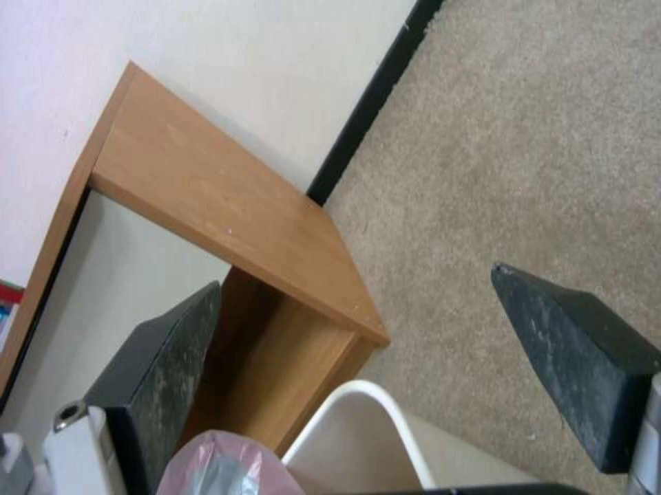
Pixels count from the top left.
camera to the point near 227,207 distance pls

~44.3 centimeters

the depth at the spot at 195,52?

~59.9 centimeters

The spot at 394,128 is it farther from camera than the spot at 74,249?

yes

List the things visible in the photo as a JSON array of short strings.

["gripper fingers", "wooden furniture", "carpet", "wall", "black baseboard", "white bin-like container", "pinkish plastic"]

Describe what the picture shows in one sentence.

A tilted view from a gripper shows its two dark fingers in front of a wooden piece of furniture, a white container and some pinkish plastic, with beige carpet and a pale wall behind.

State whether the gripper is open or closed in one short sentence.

The gripper is open.

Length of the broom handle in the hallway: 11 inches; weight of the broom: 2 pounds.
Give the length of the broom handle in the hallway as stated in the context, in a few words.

11 inches

